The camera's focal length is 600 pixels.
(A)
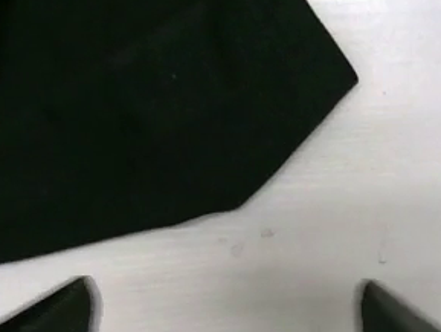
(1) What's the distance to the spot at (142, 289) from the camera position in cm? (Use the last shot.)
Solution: ~26.2 centimetres
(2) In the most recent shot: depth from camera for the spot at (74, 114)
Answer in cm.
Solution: ~24.7 centimetres
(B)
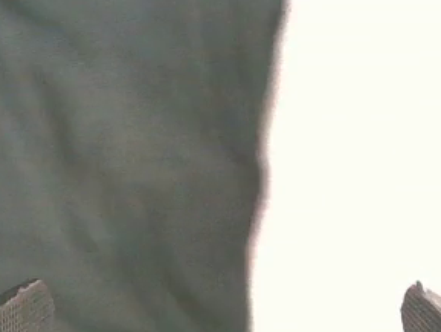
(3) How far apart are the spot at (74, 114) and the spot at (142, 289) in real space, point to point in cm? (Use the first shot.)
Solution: ~8.1 centimetres
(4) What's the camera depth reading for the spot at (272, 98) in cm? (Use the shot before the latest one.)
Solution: ~24.0 centimetres
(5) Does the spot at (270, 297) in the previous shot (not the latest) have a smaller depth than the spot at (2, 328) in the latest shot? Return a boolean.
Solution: false
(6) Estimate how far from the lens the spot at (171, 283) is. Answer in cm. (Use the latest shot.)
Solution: ~25.1 centimetres
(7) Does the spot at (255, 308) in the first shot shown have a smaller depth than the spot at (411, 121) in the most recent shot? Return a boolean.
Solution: false
